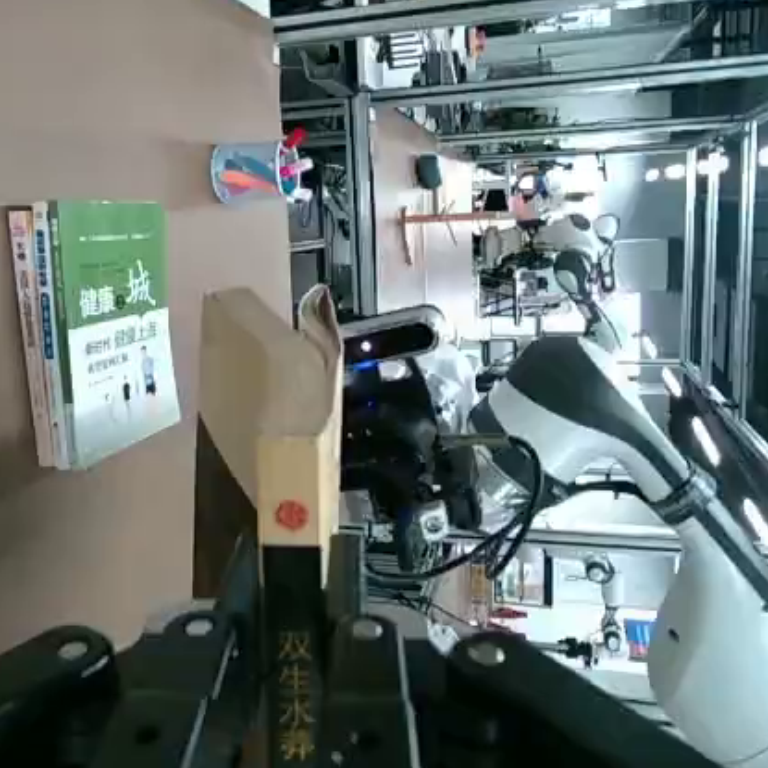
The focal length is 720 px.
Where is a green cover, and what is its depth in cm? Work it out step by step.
Position in the image: (110, 245)
Edges: (106, 203), (124, 446)
Apparent size = √((124 - 106)² + (446 - 203)²) = 244 px
Real size ≈ 23.5 cm
Depth = focal length × real size / apparent size = 720 × 23.5 / 244 = 69.3 cm
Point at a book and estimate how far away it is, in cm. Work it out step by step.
Position in the image: (19, 219)
Edges: (19, 209), (42, 465)
Apparent size = √((42 - 19)² + (465 - 209)²) = 257 px
Real size ≈ 22.9 cm
Depth = focal length × real size / apparent size = 720 × 22.9 / 257 = 64.2 cm
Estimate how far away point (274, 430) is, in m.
0.13
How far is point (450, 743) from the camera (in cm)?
10.0
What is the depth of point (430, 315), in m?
0.48
